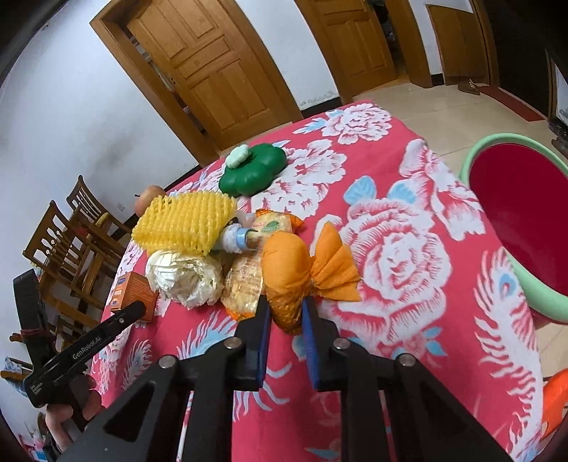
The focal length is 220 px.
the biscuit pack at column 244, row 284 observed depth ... 16 cm.
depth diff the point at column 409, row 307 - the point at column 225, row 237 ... -4 cm.
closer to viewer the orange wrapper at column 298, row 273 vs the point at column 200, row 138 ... The orange wrapper at column 298, row 273.
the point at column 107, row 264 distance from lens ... 146 cm.
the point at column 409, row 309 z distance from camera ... 12 cm.
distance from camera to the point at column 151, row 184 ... 181 cm.
